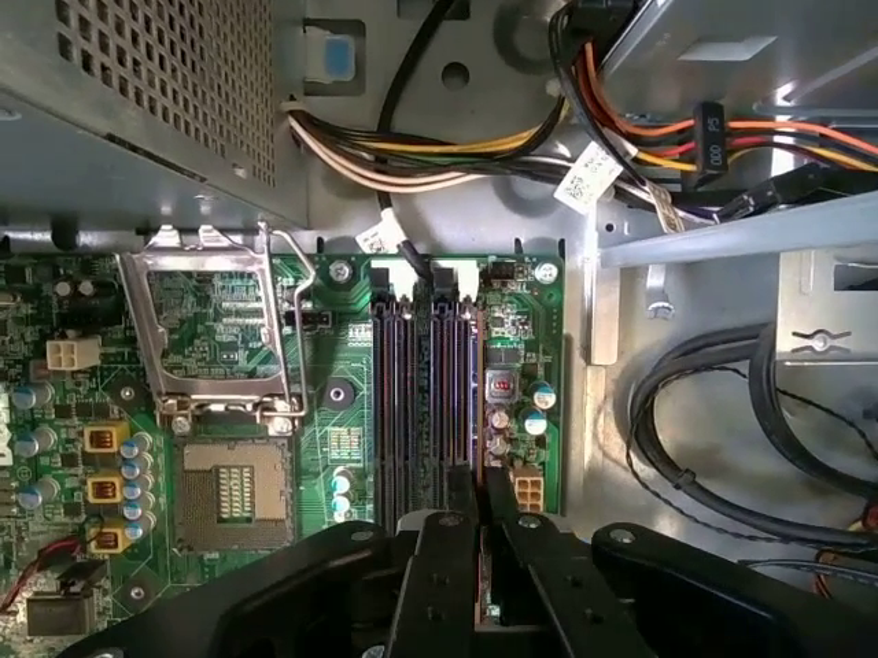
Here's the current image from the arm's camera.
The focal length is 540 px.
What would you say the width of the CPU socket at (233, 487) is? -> roughly 1.6 inches
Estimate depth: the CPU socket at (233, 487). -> Its depth is about 7.6 inches.
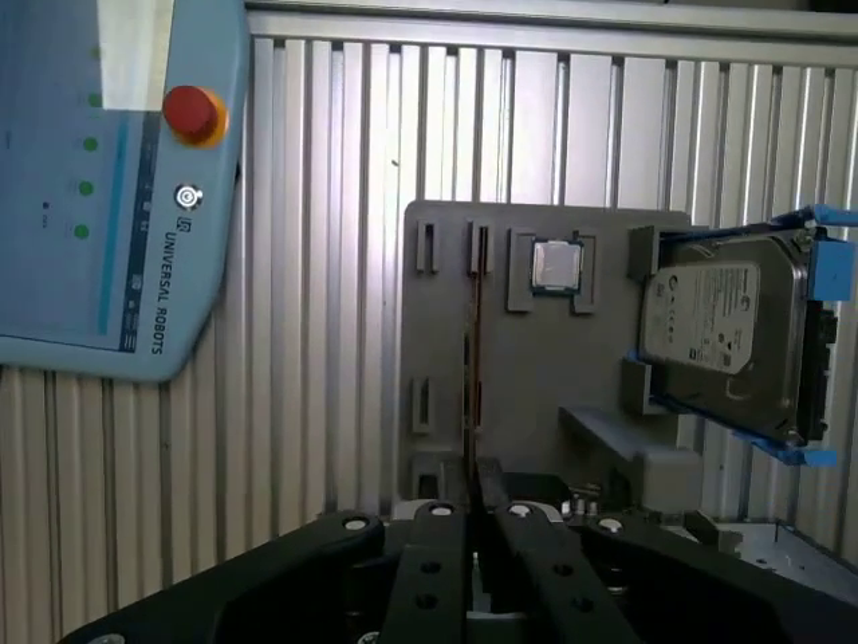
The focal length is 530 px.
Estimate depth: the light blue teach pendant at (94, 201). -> Its depth is about 13.2 inches.
